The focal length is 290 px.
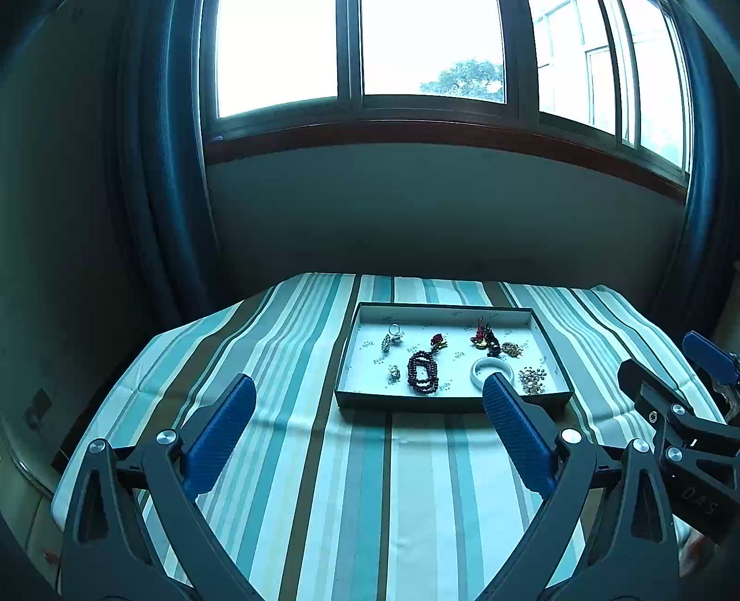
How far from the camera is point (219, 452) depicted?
7.5 centimetres

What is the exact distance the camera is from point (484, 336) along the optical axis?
1.504 feet

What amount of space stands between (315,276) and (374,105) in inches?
23.26

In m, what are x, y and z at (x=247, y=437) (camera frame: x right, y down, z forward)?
(-0.158, 0.176, 0.314)

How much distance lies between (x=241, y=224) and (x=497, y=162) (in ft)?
2.802

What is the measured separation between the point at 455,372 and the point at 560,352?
0.213m

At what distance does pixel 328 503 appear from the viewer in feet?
0.805

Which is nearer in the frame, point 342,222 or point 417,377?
point 417,377

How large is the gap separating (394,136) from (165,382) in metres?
0.805

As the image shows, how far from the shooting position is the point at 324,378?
0.409 m

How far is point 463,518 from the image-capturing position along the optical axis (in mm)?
221

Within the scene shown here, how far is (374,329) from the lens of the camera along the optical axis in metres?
0.502

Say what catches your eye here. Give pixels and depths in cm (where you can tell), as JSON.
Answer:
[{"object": "red-and-gold charm", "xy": [482, 336], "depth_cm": 45.7}, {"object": "shallow dark-walled tray", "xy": [456, 401], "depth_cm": 32.7}, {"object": "ring", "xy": [394, 331]}, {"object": "striped desk", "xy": [324, 486], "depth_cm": 26.4}]

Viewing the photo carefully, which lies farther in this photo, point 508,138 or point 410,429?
point 508,138

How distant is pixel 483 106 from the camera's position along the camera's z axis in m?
0.729

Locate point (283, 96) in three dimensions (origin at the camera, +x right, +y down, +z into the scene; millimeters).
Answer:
(-294, -691, 750)

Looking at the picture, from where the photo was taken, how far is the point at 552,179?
0.707 meters

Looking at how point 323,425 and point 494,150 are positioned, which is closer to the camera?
point 323,425
